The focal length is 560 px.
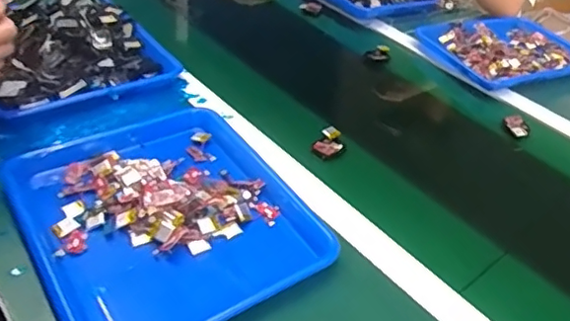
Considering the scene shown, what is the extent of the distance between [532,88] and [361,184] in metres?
0.42

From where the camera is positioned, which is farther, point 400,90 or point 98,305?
point 400,90

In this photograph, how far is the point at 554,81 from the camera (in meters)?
0.95

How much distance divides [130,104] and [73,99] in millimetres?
68

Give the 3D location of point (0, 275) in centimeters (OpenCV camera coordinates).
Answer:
(-26.0, 10.3, 63.9)

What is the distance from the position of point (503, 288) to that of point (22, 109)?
25.35 inches

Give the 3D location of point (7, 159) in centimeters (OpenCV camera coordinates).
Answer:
(-30.0, -0.8, 73.1)

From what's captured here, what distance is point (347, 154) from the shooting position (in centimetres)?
77.6

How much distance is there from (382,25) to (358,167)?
431 mm

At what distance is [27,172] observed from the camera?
28.67 inches

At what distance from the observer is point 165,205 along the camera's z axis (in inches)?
25.56

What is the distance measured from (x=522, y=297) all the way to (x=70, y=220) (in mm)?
483

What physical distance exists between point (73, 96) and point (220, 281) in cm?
35.9

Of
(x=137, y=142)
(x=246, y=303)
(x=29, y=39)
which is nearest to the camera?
(x=246, y=303)

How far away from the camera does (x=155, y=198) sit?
646 millimetres

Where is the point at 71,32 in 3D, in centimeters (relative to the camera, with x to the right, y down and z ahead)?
(-31.4, -20.2, 94.1)

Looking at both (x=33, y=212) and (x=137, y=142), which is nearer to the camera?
(x=33, y=212)

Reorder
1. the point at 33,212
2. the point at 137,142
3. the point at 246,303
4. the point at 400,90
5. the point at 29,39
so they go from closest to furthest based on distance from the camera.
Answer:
the point at 246,303 → the point at 33,212 → the point at 137,142 → the point at 29,39 → the point at 400,90

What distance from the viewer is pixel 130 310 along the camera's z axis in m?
0.58

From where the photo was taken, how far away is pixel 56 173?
0.73 m

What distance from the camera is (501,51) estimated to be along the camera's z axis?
0.98 meters

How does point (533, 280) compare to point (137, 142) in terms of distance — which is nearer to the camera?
point (533, 280)

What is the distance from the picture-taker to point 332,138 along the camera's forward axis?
78.6 cm
